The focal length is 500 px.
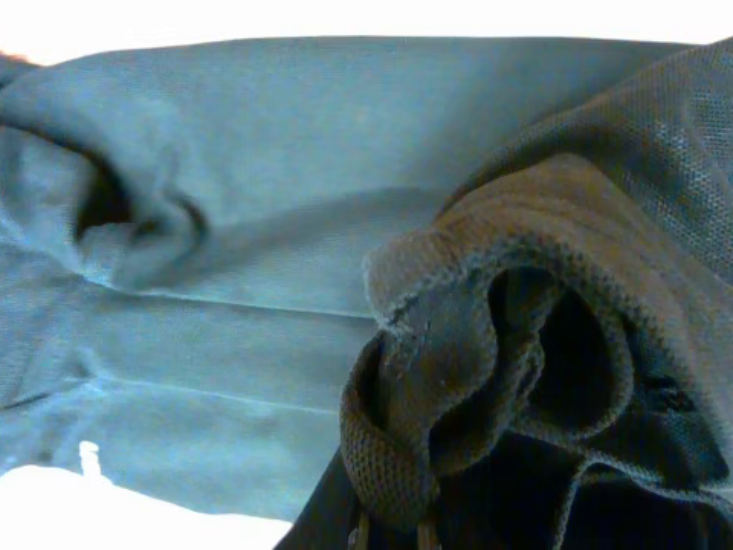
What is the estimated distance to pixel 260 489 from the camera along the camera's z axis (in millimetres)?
210

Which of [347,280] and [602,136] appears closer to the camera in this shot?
[602,136]

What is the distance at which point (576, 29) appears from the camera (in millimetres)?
141

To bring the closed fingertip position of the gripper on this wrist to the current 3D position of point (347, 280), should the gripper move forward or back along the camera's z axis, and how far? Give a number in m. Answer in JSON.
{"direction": "forward", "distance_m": 0.064}

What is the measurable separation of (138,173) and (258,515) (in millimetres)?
152

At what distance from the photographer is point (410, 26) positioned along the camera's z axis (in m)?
0.154

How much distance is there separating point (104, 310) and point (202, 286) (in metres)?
0.039

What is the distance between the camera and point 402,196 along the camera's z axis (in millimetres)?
156

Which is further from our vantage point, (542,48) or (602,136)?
(542,48)

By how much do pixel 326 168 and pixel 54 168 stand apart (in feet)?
0.301

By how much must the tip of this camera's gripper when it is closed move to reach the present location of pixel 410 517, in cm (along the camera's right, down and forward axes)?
(0.1, -0.5, -3.5)

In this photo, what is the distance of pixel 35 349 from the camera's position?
0.604 ft

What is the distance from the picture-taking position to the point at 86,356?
18.6 cm

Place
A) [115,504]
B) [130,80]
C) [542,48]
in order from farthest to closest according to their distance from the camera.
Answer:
[115,504]
[130,80]
[542,48]

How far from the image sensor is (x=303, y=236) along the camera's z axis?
16.3cm

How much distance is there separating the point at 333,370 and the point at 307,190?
62 mm

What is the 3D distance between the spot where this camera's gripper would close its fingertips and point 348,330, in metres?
0.073

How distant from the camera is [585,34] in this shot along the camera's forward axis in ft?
0.462

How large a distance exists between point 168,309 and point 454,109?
0.391ft

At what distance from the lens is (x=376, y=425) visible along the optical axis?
0.252 ft

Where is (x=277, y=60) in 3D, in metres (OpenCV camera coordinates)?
(-0.029, -0.070, 0.162)

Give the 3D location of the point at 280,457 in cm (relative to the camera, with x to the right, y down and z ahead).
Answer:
(-3.4, 7.3, 19.9)

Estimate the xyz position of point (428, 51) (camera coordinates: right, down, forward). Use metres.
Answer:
(0.019, -0.069, 0.150)

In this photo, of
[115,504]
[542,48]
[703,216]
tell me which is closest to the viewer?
[703,216]

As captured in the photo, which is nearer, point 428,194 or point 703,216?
point 703,216

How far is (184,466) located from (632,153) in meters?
0.209

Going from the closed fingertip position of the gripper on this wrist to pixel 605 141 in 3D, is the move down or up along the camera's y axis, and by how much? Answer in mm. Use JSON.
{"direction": "up", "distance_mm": 67}
